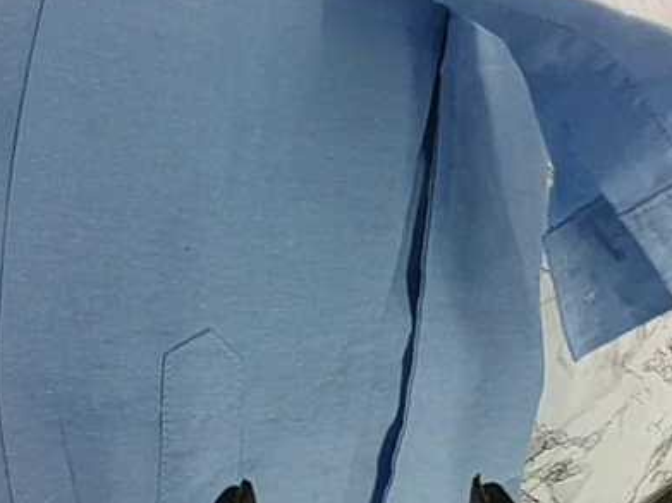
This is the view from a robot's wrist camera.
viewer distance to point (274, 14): 0.203 m
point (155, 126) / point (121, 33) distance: 0.034 m
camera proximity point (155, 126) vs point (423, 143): point (155, 126)
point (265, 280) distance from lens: 0.210 m
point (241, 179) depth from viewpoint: 0.202 m
